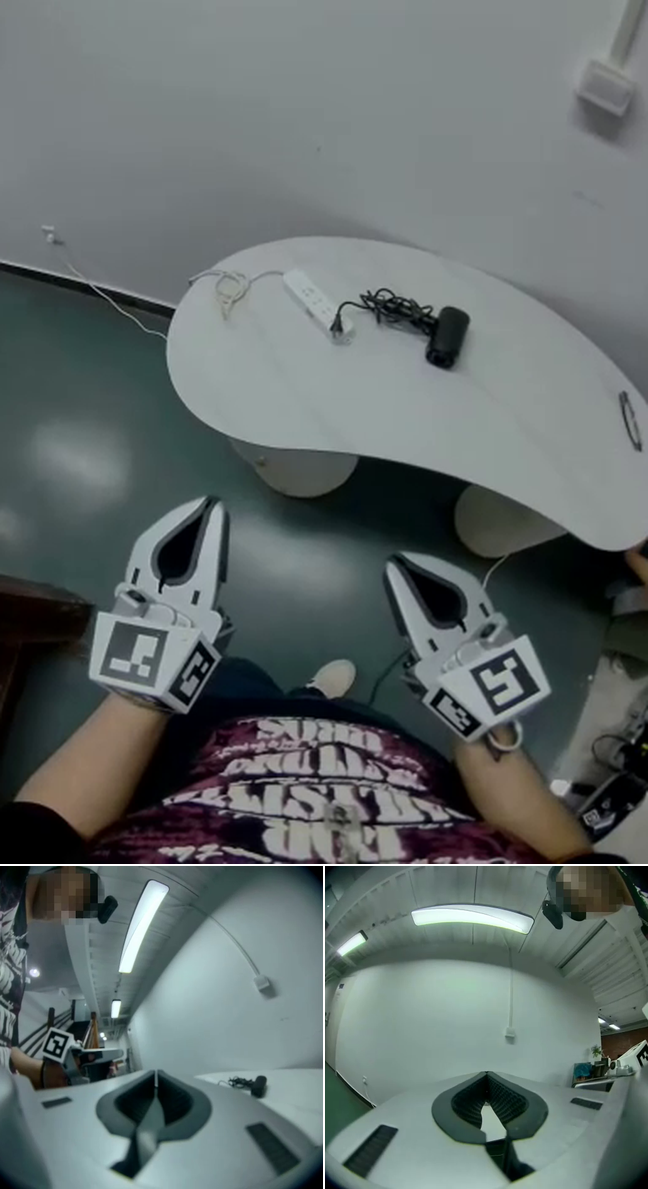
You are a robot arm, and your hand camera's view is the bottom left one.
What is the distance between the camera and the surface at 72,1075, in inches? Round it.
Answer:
6 in
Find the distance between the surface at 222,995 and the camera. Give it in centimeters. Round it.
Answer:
69 cm
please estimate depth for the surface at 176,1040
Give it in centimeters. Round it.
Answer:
127 cm
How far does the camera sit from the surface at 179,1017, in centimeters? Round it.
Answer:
119 cm
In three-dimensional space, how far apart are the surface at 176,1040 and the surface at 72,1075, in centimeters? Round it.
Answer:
120 cm
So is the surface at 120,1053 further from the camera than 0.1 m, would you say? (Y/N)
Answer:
Y
